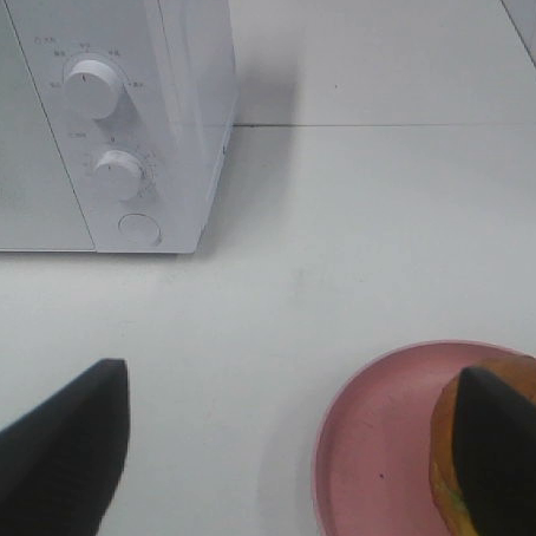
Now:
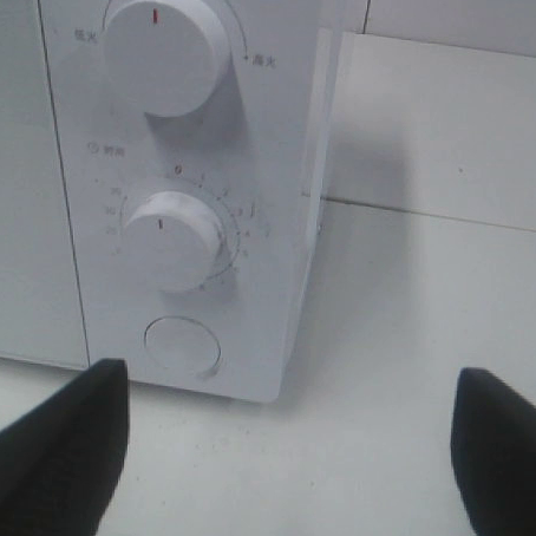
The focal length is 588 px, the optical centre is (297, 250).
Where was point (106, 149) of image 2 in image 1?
[76, 134]
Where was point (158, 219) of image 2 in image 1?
[108, 165]
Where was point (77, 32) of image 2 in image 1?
[51, 84]
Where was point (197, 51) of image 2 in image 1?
[105, 89]
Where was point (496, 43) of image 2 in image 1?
out of view
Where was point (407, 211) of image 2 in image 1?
[293, 125]
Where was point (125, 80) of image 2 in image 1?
[77, 106]
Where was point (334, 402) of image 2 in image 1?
[234, 249]
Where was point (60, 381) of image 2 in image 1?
[81, 259]
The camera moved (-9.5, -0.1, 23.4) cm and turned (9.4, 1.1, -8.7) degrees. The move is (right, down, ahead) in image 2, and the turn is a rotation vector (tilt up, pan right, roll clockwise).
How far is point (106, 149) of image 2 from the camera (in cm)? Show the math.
Same point in image 1: (76, 134)
Lens distortion: small
Corrected for the turn = (76, 134) rotated by (-9.4, -1.1, 8.7) degrees = (81, 199)
Disparity in y = 199 - 149 = 50 px
Pixels from centre = 199 - 250 = -51 px
Depth = (focal length * move down - pixels from centre * move ahead) / disparity = (588 * (-0.1) - (-51) * 23.4) / 50 = (-58.8 - (-1193.4)) / 50 = 1134.6 / 50 = 22.7 cm
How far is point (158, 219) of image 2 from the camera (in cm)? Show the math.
Same point in image 1: (108, 165)
Lens distortion: small
Corrected for the turn = (108, 165) rotated by (-9.4, -1.1, 8.7) degrees = (106, 233)
Disparity in x = 106 - 158 = -52 px
Pixels from centre = 106 - 297 = -191 px
Depth = (focal length * move right - pixels from centre * move ahead) / disparity = (588 * (-9.5) - (-191) * 23.4) / (-52) = (-5586 - (-4469.4)) / (-52) = -1116.6 / (-52) = 21.5 cm
